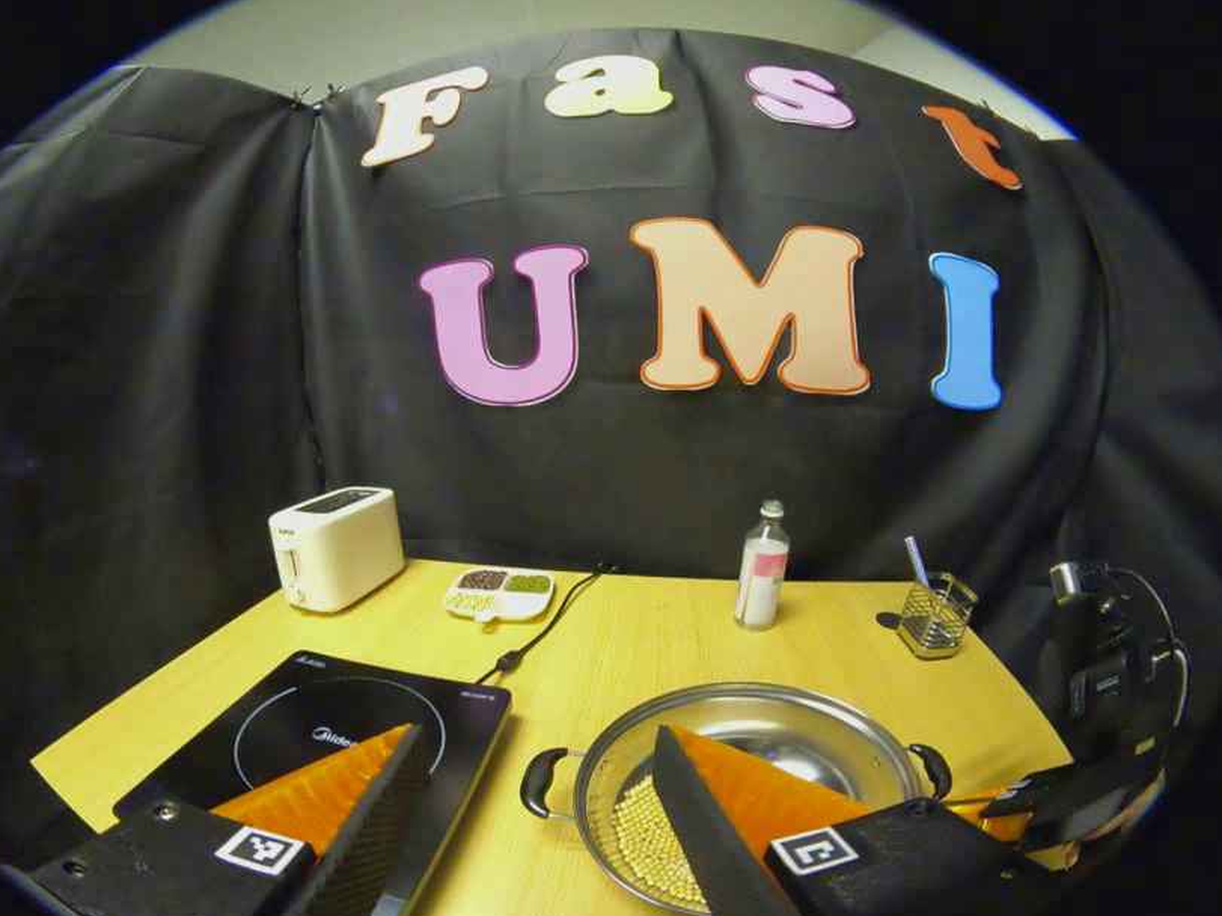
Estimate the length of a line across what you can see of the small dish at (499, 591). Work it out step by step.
Physical span ≈ 16.2 cm
Edges: (447, 591), (552, 600)
Span in the image = √((552 - 447)² + (600 - 591)²) = 105 px
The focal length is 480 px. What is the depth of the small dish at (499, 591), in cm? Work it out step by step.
Depth = focal length × physical span / span in the image = 480 × 16.2 / 105 = 74.1 cm
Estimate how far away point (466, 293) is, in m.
0.734
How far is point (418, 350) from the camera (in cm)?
80.2
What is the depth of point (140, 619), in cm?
55.0
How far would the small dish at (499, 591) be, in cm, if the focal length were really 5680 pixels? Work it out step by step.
Depth = focal length × physical span / span in the image = 5680 × 16.2 / 105 = 876.3 cm
